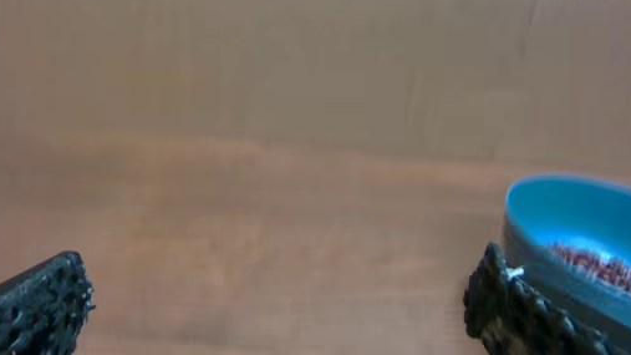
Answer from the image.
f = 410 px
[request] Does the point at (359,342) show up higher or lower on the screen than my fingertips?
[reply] lower
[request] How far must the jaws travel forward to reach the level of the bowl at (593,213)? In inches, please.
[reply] 9.1
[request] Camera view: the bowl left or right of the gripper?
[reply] right
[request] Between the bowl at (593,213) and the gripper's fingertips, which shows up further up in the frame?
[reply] the bowl at (593,213)
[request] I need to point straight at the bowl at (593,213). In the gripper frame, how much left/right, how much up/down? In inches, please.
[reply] right by 11.3 / down by 6.3
